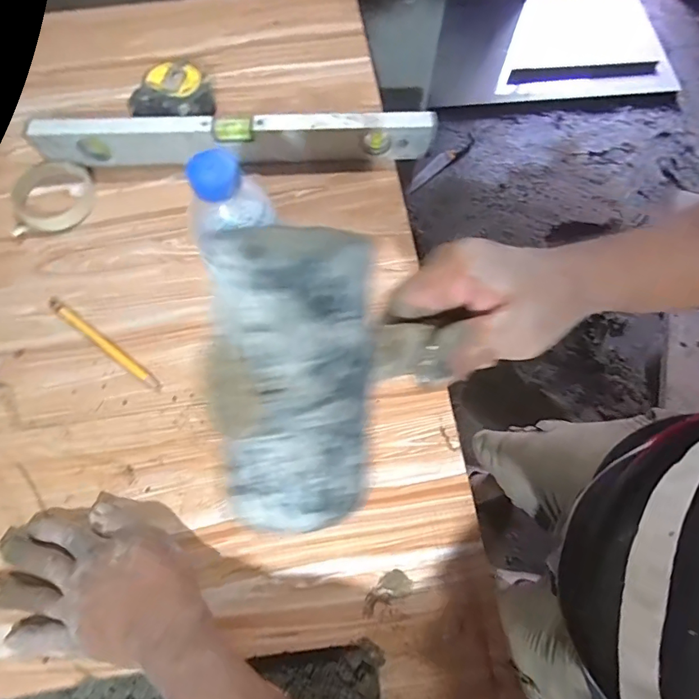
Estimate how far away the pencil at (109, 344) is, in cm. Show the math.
Edges: (49, 300), (160, 388)
True size parallel to the image plane ~ 14.5 cm
Apparent size = sqrt((160 - 49)**2 + (388 - 300)**2) = 142 px
Focal length ~ 440 px
Depth = focal length * true size / apparent size = 440 * 14.5 / 142 = 44.9 cm
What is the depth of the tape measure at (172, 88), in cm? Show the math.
Edges: (128, 100), (215, 100)
True size parallel to the image plane ~ 10.8 cm
Apparent size = 215 - 128 = 87 px
Depth = focal length * true size / apparent size = 440 * 10.8 / 87 = 54.6 cm
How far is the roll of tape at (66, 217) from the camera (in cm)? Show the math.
Edges: (10, 197), (95, 197)
True size parallel to the image plane ~ 9.7 cm
Apparent size = 95 - 10 = 85 px
Depth = focal length * true size / apparent size = 440 * 9.7 / 85 = 50.2 cm
